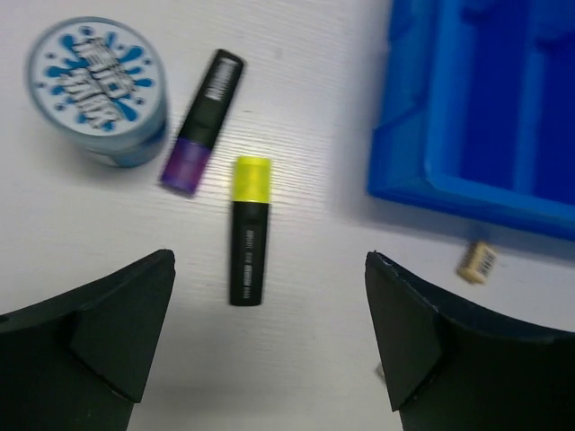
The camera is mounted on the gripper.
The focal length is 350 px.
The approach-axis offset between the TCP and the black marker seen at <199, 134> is 11.2 centimetres.
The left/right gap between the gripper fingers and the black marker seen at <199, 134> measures 5.0 centimetres to the left.
